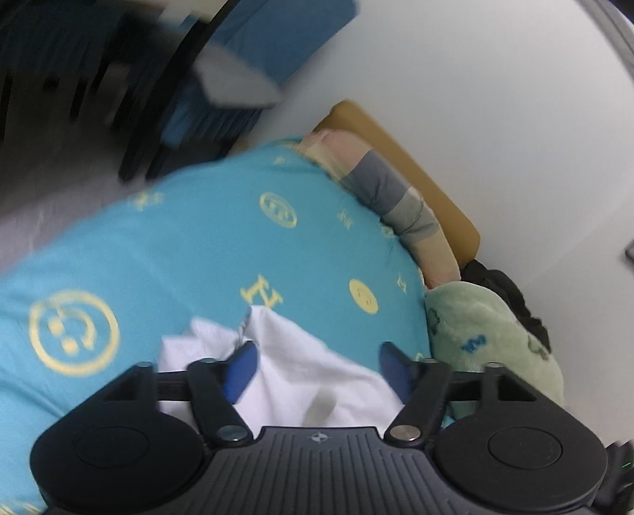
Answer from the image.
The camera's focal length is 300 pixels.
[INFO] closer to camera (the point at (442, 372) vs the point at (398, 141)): The point at (442, 372).
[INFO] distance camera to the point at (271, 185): 20.6 inches.
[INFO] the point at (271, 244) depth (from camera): 16.4 inches.
